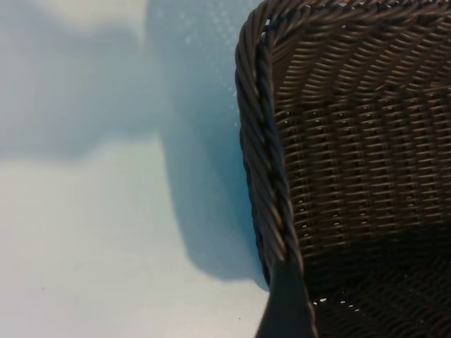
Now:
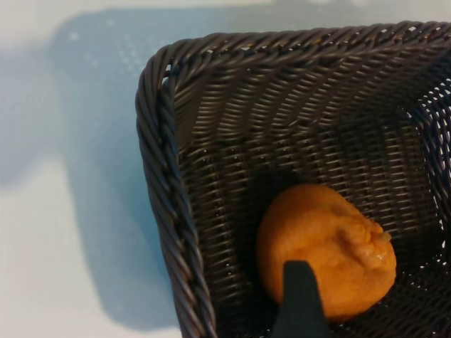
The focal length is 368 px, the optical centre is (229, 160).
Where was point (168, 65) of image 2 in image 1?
[268, 20]
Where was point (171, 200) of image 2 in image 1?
[266, 151]
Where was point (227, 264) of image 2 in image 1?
[305, 225]
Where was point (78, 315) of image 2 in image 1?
[168, 258]
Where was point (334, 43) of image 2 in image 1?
[434, 1]
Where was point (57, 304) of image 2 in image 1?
[150, 246]
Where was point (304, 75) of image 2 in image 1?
[400, 35]
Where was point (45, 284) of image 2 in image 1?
[140, 227]
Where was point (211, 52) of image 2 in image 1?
[309, 7]
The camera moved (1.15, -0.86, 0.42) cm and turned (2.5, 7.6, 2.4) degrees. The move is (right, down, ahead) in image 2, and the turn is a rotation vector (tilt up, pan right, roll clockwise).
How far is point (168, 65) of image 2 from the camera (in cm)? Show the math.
In image 1: (268, 20)
Lens distortion: small
With the camera's turn undone = (268, 20) rotated by (-2.5, -7.6, -2.4) degrees = (213, 38)
Shift in x = 213 - 168 = 45 px
Pixels from centre = 213 - 229 = -16 px
Depth = (focal length * move right - pixels from centre * move ahead) / shift = (368 * 1.15 - (-16) * 0.42) / 45 = (423.2 - (-6.72)) / 45 = 429.92 / 45 = 9.6 cm
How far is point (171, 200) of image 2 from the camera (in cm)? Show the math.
In image 1: (266, 151)
Lens distortion: small
With the camera's turn undone = (266, 151) rotated by (-2.5, -7.6, -2.4) degrees = (217, 167)
Shift in x = 217 - 171 = 46 px
Pixels from centre = 217 - 229 = -12 px
Depth = (focal length * move right - pixels from centre * move ahead) / shift = (368 * 1.15 - (-12) * 0.42) / 46 = (423.2 - (-5.04)) / 46 = 428.24 / 46 = 9.3 cm
